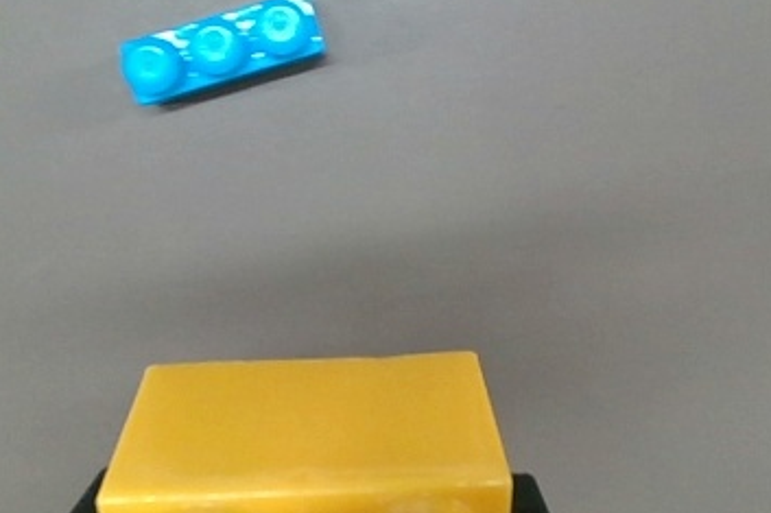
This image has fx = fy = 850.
Question: Give me a length estimate for the blue three-stud brick.
a) 23 inches
b) 7 inches
c) 4 inches
d) 13 inches
Answer: c) 4 inches

Question: In this image, which is closer: the small yellow-orange plastic two-stud block or the blue three-stud brick?
a) the blue three-stud brick
b) the small yellow-orange plastic two-stud block
Answer: b) the small yellow-orange plastic two-stud block

Question: Tell me if the blue three-stud brick is wider than 0.54 inches.
a) Yes
b) No
Answer: a) Yes

